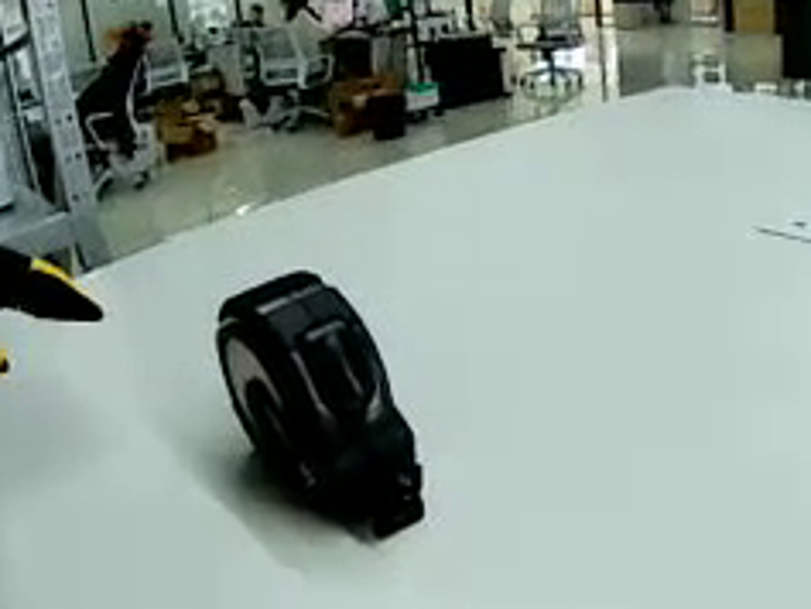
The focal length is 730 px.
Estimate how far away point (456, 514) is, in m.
0.276
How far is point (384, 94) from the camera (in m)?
4.726
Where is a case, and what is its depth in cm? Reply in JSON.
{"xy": [313, 398], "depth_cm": 26.1}
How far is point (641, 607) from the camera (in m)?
0.219
